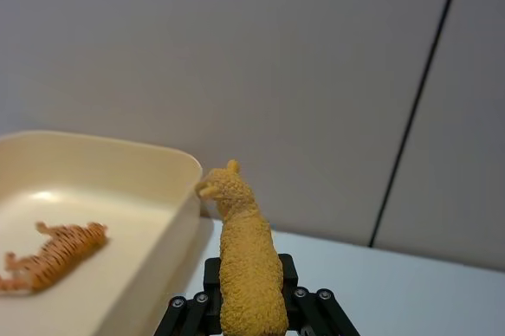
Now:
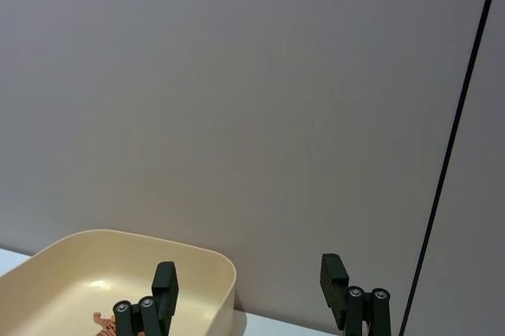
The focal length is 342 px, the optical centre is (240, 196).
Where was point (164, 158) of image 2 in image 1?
[110, 32]
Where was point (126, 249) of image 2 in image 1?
[73, 155]
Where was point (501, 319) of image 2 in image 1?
[475, 205]
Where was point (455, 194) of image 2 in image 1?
[446, 62]
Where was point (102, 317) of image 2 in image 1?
[48, 226]
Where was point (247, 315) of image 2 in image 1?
[214, 222]
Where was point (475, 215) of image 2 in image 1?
[465, 86]
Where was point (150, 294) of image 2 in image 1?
[105, 204]
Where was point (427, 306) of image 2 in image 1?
[404, 197]
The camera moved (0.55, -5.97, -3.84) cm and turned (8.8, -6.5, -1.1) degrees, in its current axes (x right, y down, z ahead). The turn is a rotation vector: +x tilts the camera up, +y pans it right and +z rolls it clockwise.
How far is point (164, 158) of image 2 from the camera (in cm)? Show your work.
In image 1: (110, 32)
Lens distortion: small
Without the rotation = (110, 32) rotated by (-8.8, 6.5, 1.1) degrees = (161, 95)
Disparity in y = 95 − 158 = -63 px
Pixels from centre = 95 − 196 = -101 px
Depth = (focal length × move down − pixels from centre × move ahead) / disparity = (342 × (-5.97) − (-101) × (-3.84)) / (-63) = (-2041.74 − 387.84) / (-63) = -2429.58 / (-63) = 38.6 cm
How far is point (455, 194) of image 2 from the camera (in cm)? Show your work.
In image 1: (446, 62)
Lens distortion: small
Without the rotation = (446, 62) rotated by (-8.8, 6.5, 1.1) degrees = (493, 116)
Disparity in y = 116 − 194 = -78 px
Pixels from centre = 116 − 196 = -80 px
Depth = (focal length × move down − pixels from centre × move ahead) / disparity = (342 × (-5.97) − (-80) × (-3.84)) / (-78) = (-2041.74 − 307.2) / (-78) = -2348.94 / (-78) = 30.1 cm
